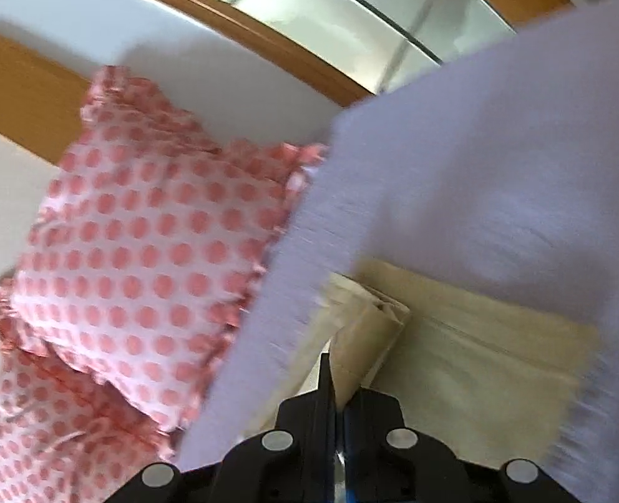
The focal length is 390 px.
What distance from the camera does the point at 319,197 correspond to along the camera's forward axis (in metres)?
0.406

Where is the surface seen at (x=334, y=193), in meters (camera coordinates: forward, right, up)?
(0.369, 0.024, 0.056)

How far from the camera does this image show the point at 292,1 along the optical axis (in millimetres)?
1059

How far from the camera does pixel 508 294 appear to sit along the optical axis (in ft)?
0.427

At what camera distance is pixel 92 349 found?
440mm

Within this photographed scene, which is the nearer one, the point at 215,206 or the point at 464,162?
the point at 464,162

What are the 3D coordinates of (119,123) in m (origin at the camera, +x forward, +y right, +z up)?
(0.472, -0.268, 0.180)

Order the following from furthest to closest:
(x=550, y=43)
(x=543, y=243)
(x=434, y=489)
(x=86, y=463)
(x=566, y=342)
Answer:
(x=86, y=463) > (x=550, y=43) > (x=543, y=243) > (x=566, y=342) > (x=434, y=489)

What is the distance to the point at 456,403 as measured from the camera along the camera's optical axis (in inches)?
4.98

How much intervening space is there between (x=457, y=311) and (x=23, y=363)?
67.4 centimetres

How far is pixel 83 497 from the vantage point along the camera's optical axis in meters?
0.450

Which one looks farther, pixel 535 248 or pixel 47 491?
pixel 47 491

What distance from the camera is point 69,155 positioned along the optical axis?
1.478 feet

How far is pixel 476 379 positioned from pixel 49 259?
0.529 meters

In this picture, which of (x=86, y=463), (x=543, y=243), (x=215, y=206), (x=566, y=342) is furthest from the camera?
(x=86, y=463)

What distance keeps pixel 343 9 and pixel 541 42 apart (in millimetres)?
1172

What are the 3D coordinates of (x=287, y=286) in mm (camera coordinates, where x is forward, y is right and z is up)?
(362, -21, -33)

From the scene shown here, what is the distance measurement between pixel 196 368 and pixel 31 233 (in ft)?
1.067

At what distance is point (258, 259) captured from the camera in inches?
17.64

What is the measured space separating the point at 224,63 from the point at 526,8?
1425 millimetres

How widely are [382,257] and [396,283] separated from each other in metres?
0.033

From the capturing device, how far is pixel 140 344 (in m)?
0.424

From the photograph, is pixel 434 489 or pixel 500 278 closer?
pixel 434 489
